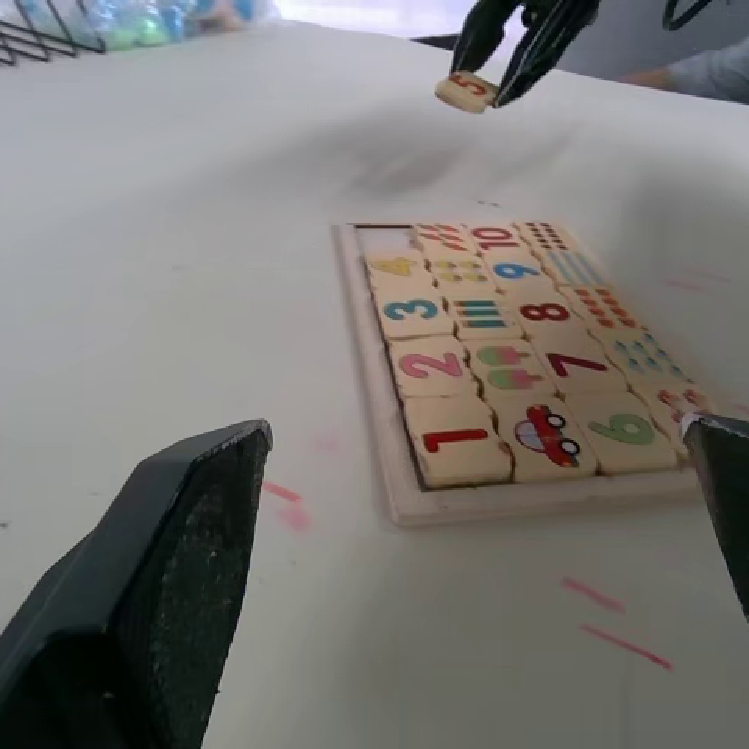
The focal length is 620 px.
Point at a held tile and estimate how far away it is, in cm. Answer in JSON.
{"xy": [467, 91], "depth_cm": 32.5}
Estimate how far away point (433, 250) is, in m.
0.298
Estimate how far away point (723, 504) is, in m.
0.090
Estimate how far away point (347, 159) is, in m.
0.398
